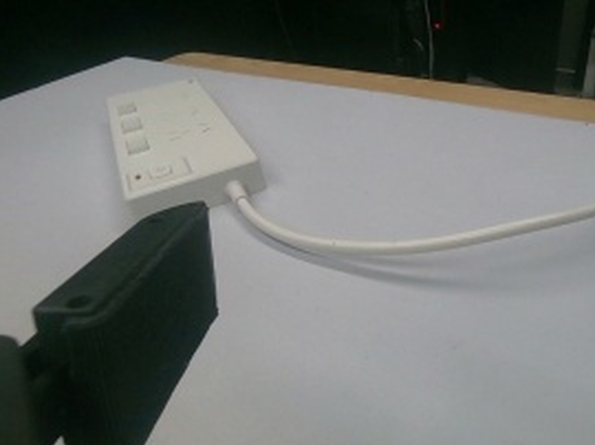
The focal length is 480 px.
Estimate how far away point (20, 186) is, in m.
0.359
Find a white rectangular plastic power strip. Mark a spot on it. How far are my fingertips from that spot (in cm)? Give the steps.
Where the fingertips would meet: at (396, 230), depth ~ 11.2 cm
White rectangular plastic power strip: at (186, 153), depth ~ 33.0 cm
Forward = object depth - fingertip depth = 33.0 - 11.2 = 21.8 cm
Right of the fingertips ~ -12.7 cm
Down from the fingertips ~ -3.8 cm
Total distance = sqrt(forward**2 + right**2 + down**2) = sqrt(21.8**2 + (-12.7)**2 + (-3.8)**2) = 25.5 cm
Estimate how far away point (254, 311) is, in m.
0.228
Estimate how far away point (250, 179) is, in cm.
31.4
